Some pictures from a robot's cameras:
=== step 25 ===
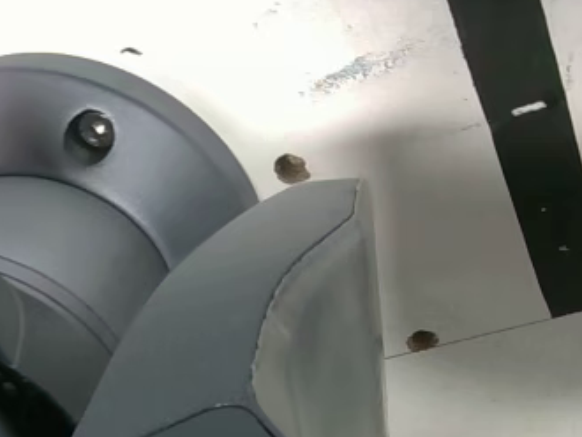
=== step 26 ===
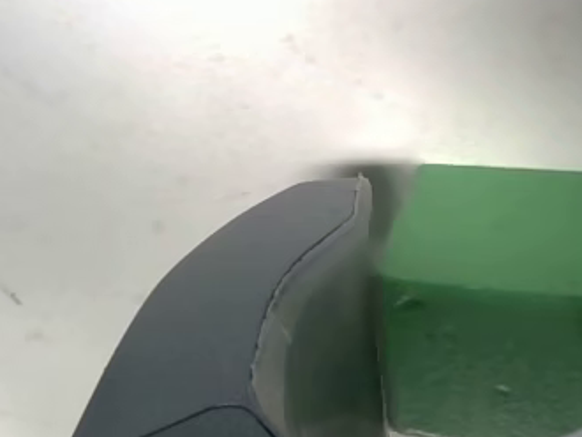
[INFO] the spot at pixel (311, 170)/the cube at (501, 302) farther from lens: the spot at pixel (311, 170)
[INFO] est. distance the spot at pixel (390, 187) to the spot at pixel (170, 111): 5.2 cm
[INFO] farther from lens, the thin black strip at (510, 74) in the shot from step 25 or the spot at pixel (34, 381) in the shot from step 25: the thin black strip at (510, 74) in the shot from step 25
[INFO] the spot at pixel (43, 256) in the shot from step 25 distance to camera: 15.0 cm
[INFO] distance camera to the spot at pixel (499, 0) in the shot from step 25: 15.4 cm
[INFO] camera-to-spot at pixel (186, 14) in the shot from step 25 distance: 16.7 cm
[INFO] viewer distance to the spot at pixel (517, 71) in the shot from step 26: 12.8 cm
